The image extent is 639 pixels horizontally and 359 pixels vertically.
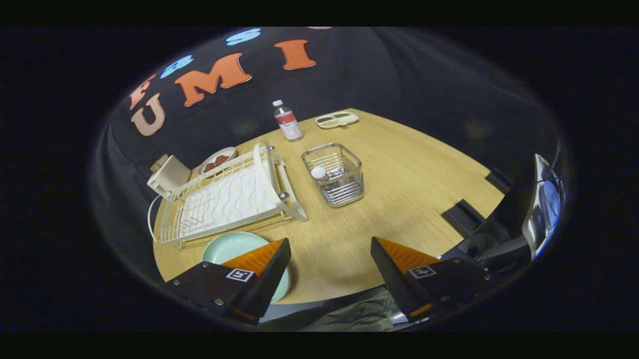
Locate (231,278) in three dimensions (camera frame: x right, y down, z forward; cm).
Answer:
(-5.0, 5.8, 6.5)

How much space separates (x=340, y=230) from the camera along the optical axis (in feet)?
0.894

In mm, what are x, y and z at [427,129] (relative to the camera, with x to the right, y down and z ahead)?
(589, -367, 733)

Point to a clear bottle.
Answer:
(288, 121)

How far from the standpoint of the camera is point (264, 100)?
597mm

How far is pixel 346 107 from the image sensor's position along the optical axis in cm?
73.6

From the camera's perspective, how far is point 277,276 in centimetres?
9.8

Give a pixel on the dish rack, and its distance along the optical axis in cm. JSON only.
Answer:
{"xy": [227, 197], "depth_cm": 39.7}

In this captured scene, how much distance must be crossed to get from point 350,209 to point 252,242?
0.645 ft

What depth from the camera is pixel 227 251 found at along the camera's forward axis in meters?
0.263

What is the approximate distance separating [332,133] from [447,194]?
15.39 inches

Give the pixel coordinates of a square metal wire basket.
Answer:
(333,174)

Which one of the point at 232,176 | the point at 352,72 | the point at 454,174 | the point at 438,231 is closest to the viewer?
the point at 438,231

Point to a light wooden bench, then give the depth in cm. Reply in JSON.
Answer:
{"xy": [399, 189], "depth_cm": 30.4}

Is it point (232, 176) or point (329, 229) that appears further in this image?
point (232, 176)

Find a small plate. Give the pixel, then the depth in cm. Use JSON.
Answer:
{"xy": [217, 160], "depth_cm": 55.3}

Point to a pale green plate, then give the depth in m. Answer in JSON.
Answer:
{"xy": [232, 246], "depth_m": 0.269}

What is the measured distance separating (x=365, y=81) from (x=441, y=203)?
740mm

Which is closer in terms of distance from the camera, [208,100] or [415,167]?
[415,167]

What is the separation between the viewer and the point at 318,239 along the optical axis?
0.881 ft

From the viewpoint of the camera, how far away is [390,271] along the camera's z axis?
0.089 meters

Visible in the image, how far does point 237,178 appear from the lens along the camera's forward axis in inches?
17.48

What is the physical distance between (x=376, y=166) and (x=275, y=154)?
9.83 inches
